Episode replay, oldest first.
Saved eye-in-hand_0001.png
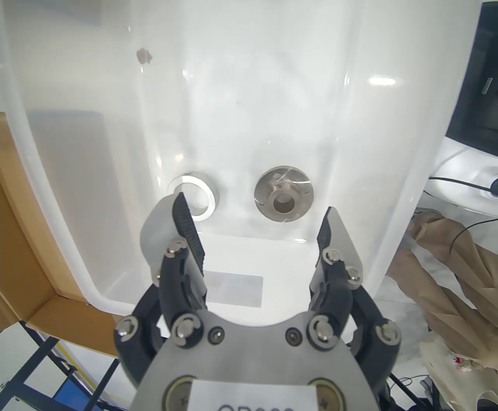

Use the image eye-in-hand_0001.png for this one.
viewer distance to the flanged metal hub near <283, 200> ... 18 cm
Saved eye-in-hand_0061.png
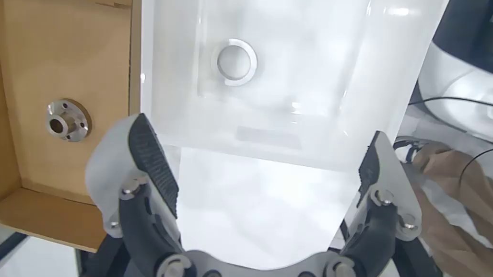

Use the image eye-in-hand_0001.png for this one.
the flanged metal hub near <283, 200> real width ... 6 cm
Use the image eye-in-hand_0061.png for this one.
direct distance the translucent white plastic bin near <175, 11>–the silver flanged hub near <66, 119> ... 19 cm
